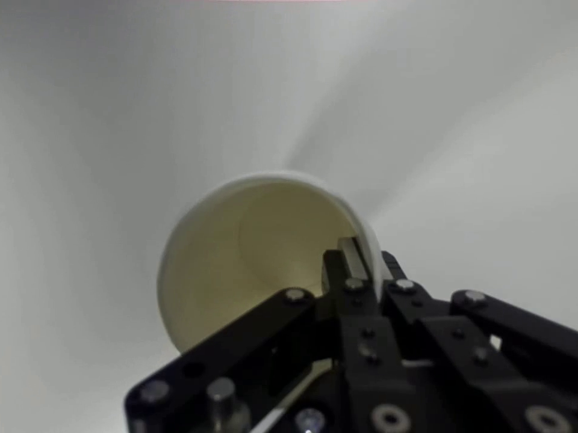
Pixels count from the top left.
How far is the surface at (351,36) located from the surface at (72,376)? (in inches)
approx 12.0 in
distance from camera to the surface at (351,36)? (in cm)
Approximately 21.2 cm.
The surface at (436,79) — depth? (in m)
I'd estimate 0.207 m.
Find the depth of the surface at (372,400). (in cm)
Depth: 7.4 cm.
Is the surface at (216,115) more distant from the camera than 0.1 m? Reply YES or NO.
YES
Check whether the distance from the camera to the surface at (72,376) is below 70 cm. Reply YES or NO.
YES
